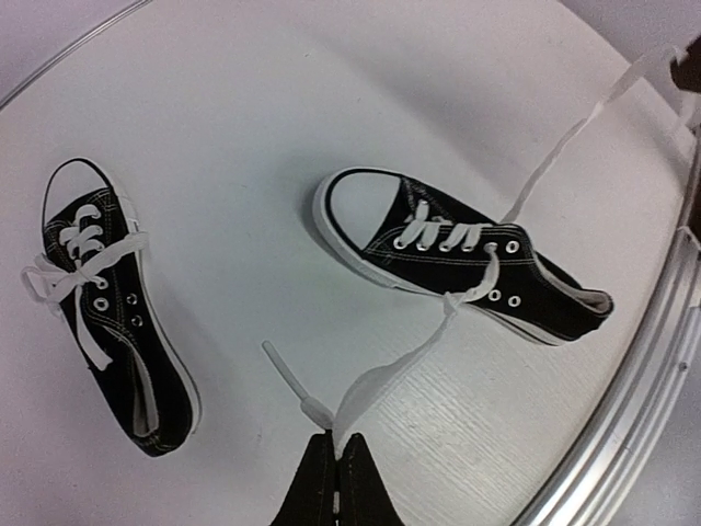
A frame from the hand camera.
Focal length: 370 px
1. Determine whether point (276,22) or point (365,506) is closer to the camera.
Point (365,506)
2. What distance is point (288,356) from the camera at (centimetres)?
About 26.9cm
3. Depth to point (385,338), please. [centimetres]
About 28.0cm
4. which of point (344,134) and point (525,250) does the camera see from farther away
Point (344,134)
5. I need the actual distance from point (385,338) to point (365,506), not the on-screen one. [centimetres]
About 22.4cm
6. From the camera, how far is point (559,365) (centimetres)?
About 28.6cm
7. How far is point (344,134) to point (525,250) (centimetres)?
About 18.8cm
